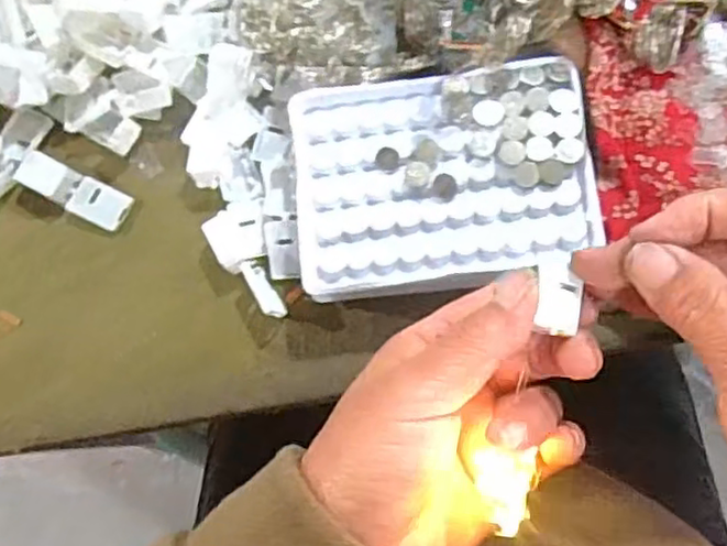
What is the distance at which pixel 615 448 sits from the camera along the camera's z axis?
20.79 inches

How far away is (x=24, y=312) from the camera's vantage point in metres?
0.37

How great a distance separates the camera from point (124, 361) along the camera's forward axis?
35.9cm

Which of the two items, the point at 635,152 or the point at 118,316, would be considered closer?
the point at 635,152

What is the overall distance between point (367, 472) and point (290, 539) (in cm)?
3.1

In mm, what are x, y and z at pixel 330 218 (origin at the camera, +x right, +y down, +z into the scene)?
(-13, -24, 325)

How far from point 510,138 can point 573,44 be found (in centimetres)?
5.1

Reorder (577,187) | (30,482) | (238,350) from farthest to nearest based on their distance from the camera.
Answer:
(30,482)
(238,350)
(577,187)

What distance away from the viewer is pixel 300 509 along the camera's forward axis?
0.23 m

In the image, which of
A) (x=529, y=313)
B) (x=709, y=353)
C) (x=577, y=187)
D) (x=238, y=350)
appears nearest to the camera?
(x=709, y=353)

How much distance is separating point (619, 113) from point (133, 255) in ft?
0.78

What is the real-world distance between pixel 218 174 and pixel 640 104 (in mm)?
198

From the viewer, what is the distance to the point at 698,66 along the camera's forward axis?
0.32m

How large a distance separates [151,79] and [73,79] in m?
0.04

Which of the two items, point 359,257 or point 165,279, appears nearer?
point 359,257

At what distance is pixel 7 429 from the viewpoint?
35.9cm

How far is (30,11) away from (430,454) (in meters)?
0.28

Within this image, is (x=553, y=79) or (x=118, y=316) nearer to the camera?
(x=553, y=79)

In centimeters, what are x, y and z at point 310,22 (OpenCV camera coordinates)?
(-2.2, -11.2, 33.5)

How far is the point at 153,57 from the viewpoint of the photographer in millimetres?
360

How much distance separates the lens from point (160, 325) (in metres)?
0.36

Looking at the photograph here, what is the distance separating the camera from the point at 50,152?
1.255 ft

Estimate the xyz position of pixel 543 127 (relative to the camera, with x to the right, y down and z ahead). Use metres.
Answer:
(0.078, -0.062, 0.308)
